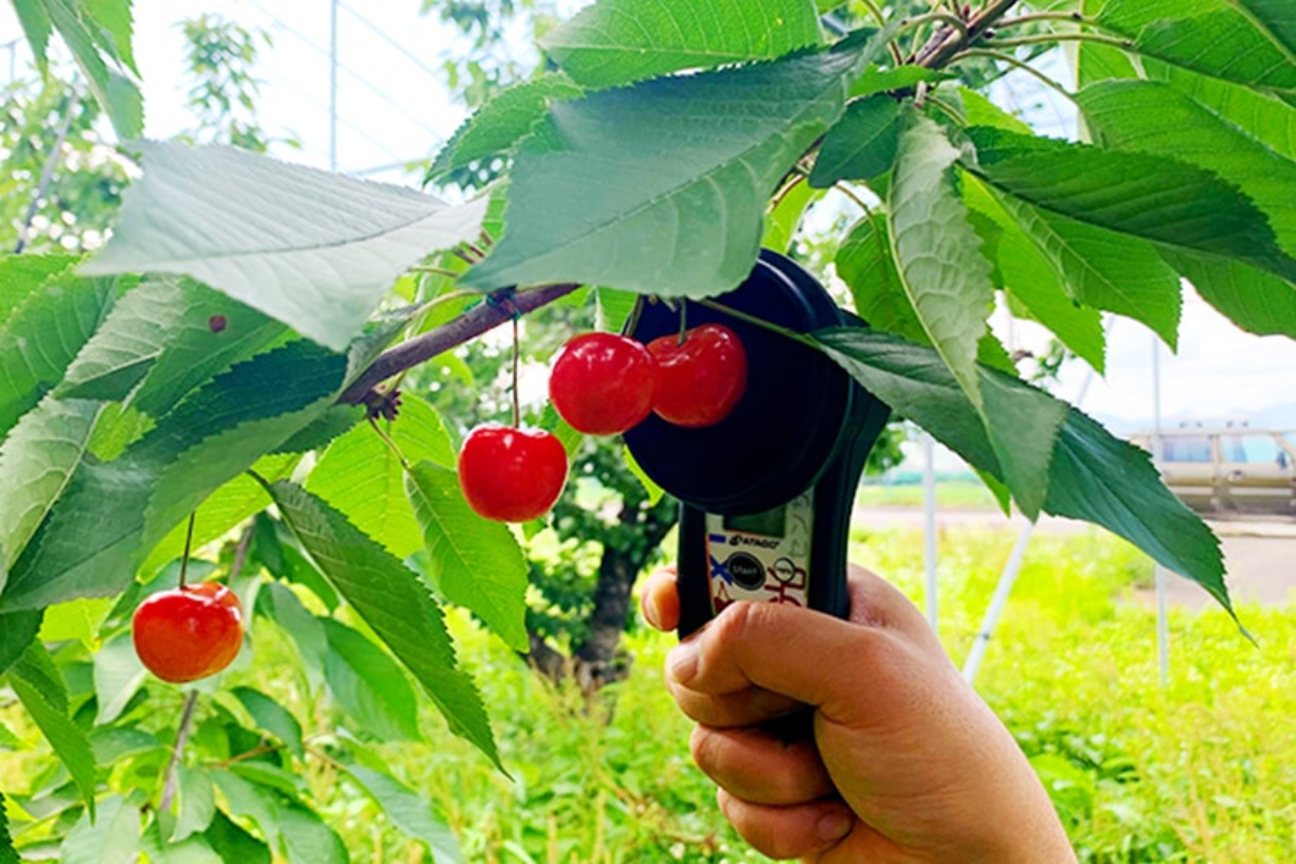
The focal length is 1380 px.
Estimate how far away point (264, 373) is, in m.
0.270
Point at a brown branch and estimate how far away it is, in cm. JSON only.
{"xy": [452, 334], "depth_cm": 30.9}
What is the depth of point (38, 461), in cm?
26.5
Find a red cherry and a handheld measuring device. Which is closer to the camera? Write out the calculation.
Red cherry: at (511, 471), depth ≈ 32.8 cm
Handheld measuring device: at (763, 454), depth ≈ 36.6 cm
Comparison: 32.8 < 36.6
Answer: red cherry
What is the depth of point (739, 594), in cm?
44.5
